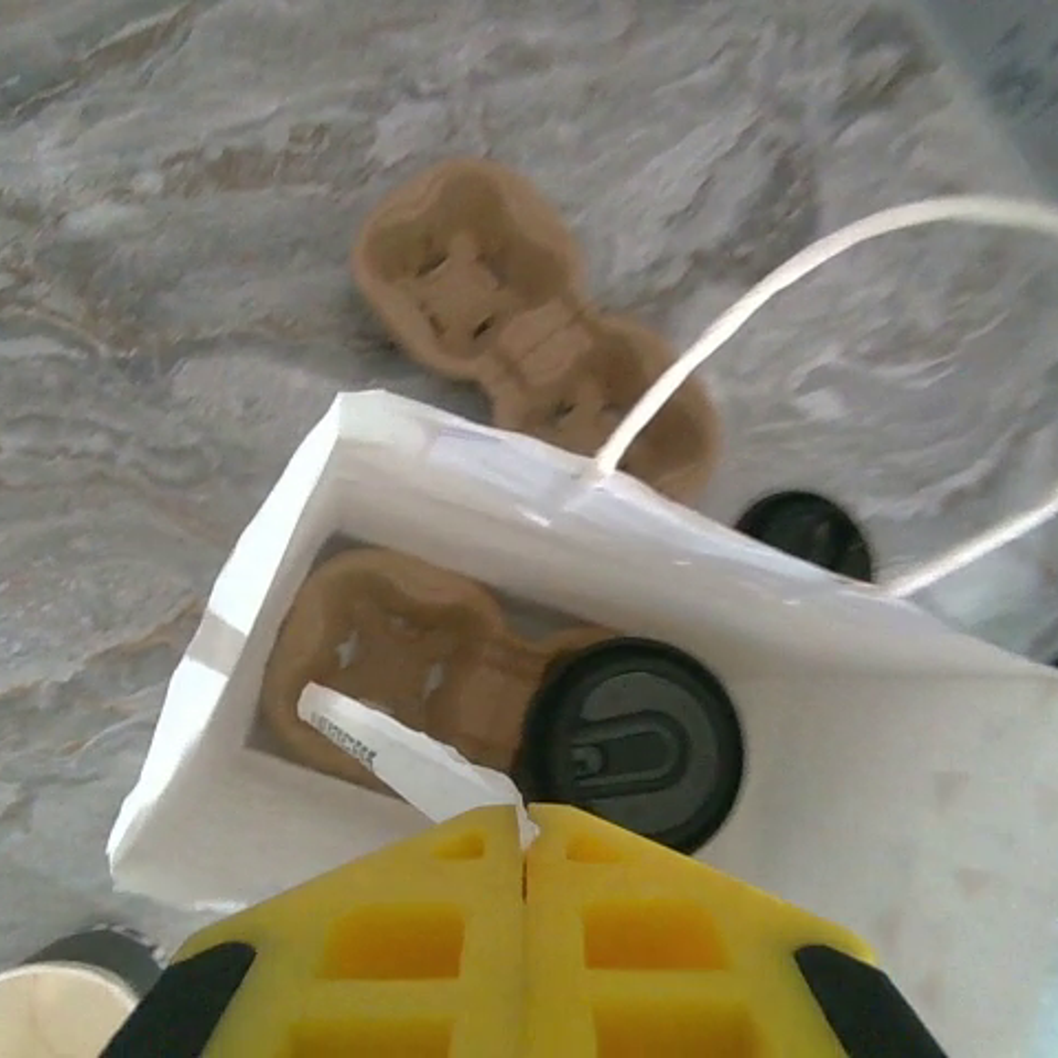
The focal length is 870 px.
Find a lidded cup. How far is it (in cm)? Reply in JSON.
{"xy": [633, 739], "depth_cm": 33.1}
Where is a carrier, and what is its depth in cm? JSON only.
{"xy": [391, 640], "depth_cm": 44.7}
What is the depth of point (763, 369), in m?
0.52
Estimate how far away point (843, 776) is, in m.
0.30
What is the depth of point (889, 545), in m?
0.52
